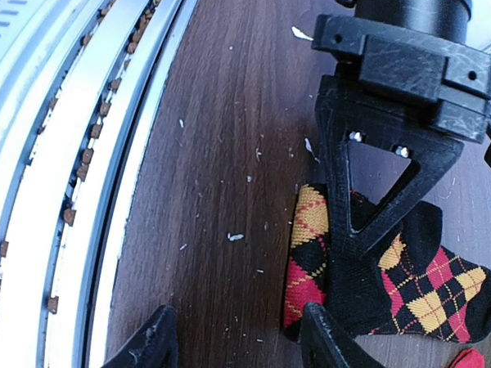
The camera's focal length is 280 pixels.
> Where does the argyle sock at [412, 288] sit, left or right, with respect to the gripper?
Right
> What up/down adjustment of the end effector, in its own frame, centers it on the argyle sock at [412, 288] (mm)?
Down by 47 mm
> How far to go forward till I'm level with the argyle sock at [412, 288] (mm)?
44 mm
